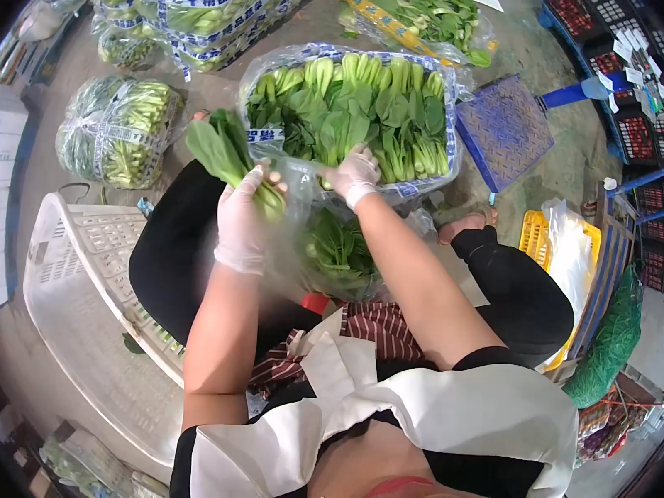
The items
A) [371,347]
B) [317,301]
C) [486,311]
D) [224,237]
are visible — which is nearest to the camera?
[224,237]

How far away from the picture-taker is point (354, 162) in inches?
18.53

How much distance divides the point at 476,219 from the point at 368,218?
44.1 cm

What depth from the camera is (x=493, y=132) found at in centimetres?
59.9

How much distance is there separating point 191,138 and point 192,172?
9.6 cm

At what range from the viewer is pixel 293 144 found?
529mm

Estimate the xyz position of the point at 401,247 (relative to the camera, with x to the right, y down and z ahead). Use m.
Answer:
(0.100, -0.002, 0.363)

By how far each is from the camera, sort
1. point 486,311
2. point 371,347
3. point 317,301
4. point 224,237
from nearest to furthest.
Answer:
1. point 224,237
2. point 371,347
3. point 486,311
4. point 317,301

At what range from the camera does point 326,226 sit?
0.518 meters

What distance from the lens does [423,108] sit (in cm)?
51.2

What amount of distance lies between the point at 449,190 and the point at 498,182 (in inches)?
6.53

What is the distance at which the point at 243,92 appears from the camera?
0.470 meters

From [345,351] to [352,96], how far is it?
0.477 metres

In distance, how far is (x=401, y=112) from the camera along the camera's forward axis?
1.666 ft

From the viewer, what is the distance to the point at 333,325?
41.3 cm

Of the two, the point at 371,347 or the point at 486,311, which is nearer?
the point at 371,347

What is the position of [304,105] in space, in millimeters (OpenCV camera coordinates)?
(-63, -316, 500)

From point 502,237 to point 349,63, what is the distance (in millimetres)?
737

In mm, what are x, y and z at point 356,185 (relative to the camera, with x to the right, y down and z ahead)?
(43, -112, 439)

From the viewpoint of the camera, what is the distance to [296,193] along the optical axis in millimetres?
376

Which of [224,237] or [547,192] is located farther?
[547,192]

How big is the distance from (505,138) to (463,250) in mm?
392
